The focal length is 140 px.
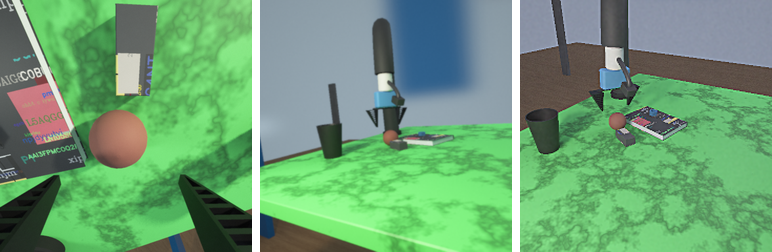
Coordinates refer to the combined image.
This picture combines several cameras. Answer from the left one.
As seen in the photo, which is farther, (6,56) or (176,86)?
(176,86)

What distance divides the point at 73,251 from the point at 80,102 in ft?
0.985

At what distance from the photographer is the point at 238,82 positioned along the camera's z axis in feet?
0.481

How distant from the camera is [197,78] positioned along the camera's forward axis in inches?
5.62

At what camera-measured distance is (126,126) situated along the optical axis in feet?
0.361

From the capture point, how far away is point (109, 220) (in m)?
0.233

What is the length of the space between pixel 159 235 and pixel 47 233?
20.4 centimetres

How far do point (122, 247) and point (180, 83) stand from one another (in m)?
0.320

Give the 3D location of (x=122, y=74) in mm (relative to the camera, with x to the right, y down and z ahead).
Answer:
(-3, -42, 113)

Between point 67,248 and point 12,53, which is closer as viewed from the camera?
point 12,53

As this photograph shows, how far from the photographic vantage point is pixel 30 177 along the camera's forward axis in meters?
0.162

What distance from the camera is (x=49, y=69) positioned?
13.0cm

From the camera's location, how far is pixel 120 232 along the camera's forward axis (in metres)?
0.249

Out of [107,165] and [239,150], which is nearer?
[107,165]

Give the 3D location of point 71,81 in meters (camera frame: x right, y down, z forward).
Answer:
(-0.055, -0.045, 0.136)

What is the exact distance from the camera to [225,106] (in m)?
0.157

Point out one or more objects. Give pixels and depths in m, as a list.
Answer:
- ball (118,139): 0.106 m
- box (134,48): 0.105 m

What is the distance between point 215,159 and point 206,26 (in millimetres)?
162
